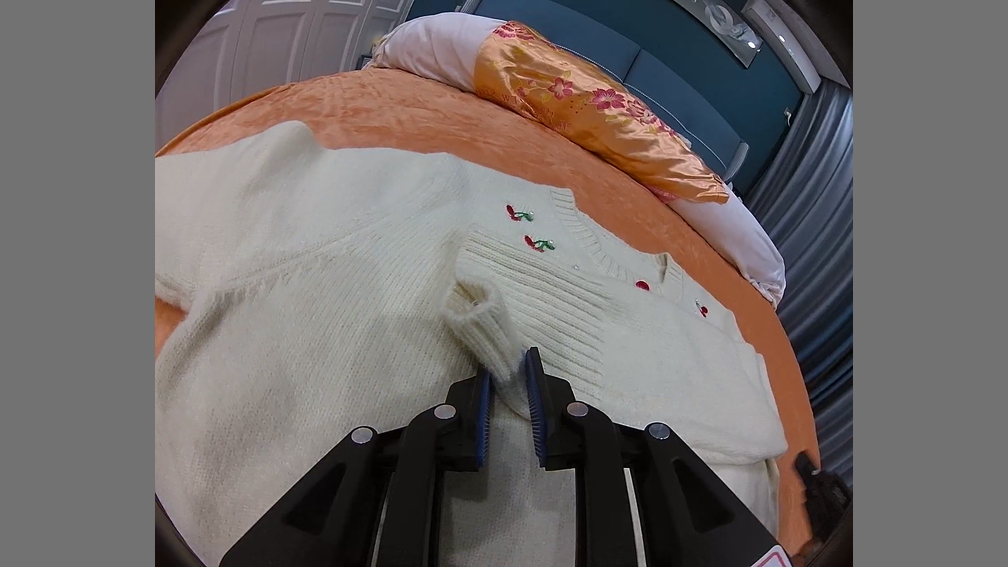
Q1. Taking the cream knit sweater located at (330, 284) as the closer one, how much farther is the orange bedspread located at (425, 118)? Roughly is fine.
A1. 21 cm

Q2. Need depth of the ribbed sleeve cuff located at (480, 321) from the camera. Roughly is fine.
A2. 10 cm

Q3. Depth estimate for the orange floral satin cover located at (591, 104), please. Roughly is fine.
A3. 49 cm

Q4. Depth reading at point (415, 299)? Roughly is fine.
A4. 11 cm

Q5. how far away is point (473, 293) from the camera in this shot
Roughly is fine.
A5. 11 cm

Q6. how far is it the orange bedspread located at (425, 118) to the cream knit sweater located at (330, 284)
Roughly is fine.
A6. 32 cm

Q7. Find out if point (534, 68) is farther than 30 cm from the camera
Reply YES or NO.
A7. YES

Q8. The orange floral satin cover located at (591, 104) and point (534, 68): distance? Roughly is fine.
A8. 16 cm

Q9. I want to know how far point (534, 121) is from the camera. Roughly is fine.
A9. 56 cm

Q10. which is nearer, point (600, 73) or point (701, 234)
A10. point (600, 73)

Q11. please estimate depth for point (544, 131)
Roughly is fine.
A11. 52 cm

